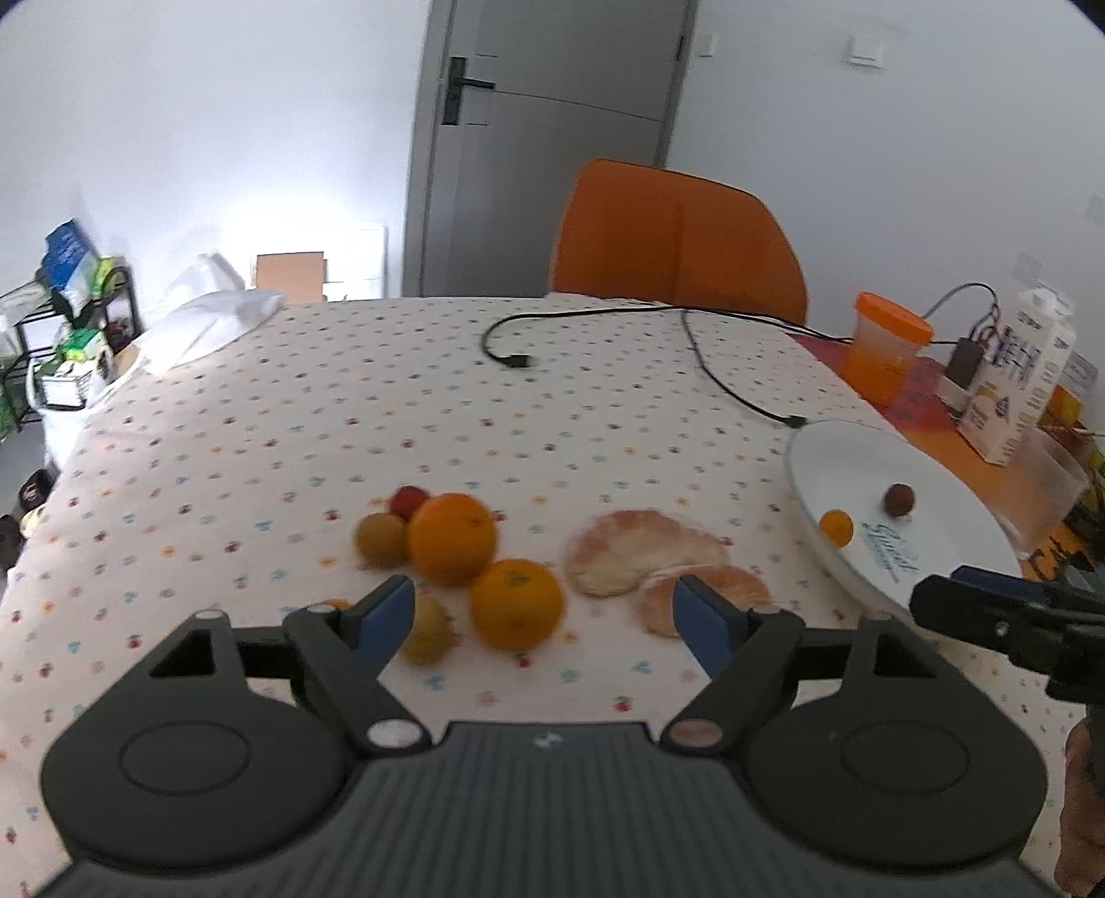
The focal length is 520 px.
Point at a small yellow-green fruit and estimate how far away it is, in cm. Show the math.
Pixel: (381, 535)
Opposite edges: (380, 513), (380, 568)
Apparent span = 568 - 513 = 55 px
Actual span ≈ 2.5 cm
Distance from the camera = focal length · actual span / apparent span = 520 · 2.5 / 55 = 23.6 cm
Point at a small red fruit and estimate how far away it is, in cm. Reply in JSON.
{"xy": [408, 500], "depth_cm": 24.4}
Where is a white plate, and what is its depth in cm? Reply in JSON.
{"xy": [842, 465], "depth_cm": 33.9}
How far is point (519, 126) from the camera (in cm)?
142.0
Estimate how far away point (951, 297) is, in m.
0.74
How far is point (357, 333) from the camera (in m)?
0.43
